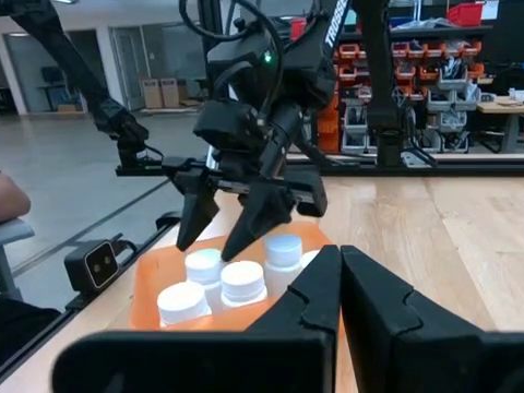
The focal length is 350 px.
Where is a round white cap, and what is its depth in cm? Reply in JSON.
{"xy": [241, 273], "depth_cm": 30.6}
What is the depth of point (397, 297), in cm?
6.9
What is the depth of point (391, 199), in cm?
62.2
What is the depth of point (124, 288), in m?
0.41
